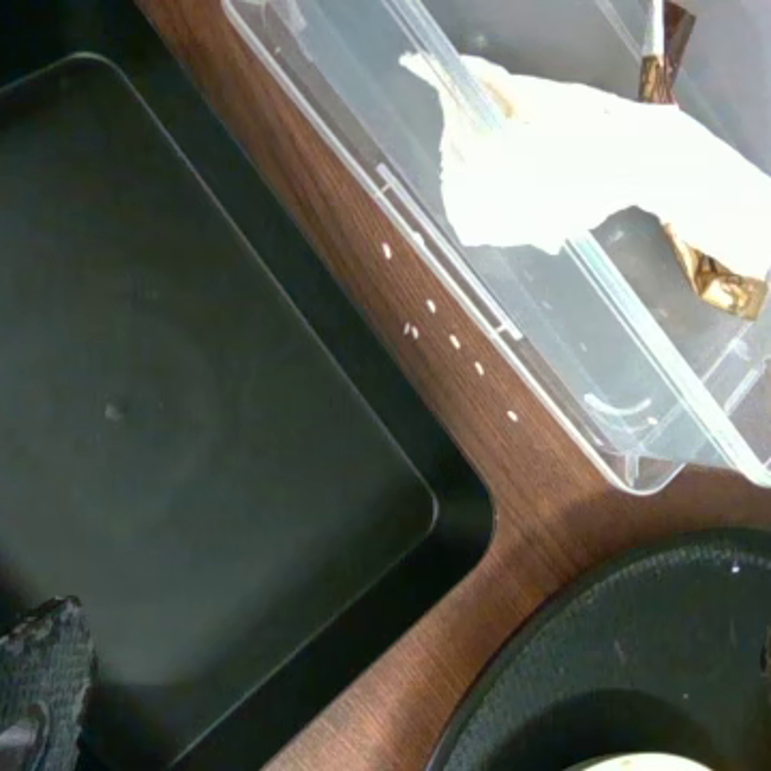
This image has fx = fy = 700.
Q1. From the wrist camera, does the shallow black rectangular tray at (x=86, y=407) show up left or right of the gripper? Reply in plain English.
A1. To grasp the shallow black rectangular tray at (x=86, y=407), the jaws have to slide left.

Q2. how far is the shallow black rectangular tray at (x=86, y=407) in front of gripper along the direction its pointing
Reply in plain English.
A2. Depth-wise, along the approach, the shallow black rectangular tray at (x=86, y=407) lies in front of the fingers by 170 millimetres.

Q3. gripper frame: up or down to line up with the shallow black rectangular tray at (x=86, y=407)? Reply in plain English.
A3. To aim directly at the shallow black rectangular tray at (x=86, y=407), the end effector must shift, in its own frame, down.

